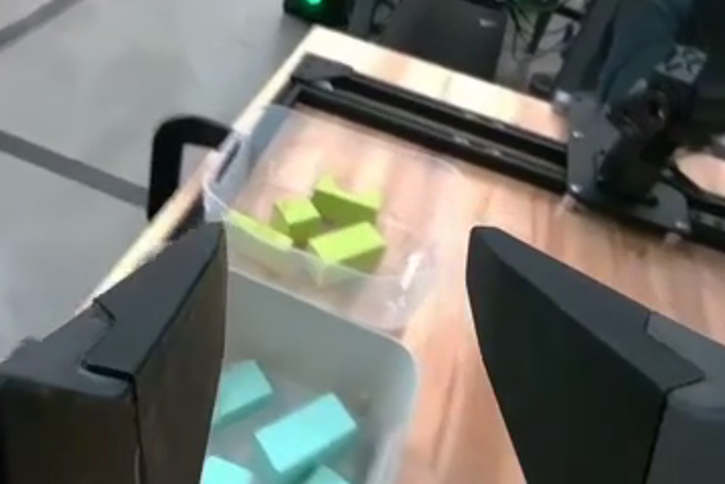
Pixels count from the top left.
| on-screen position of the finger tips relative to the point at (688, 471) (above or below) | Above. |
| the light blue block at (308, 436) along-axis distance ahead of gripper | 22.2 centimeters. |
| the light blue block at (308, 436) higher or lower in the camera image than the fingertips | Lower. |
